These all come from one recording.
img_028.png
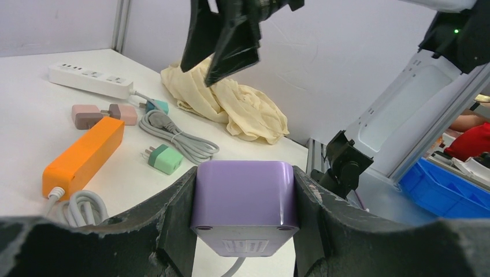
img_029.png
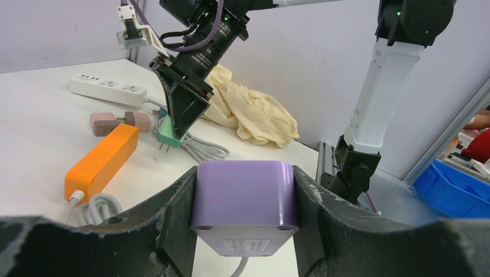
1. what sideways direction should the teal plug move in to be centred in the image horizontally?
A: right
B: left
A
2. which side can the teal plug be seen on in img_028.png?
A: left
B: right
A
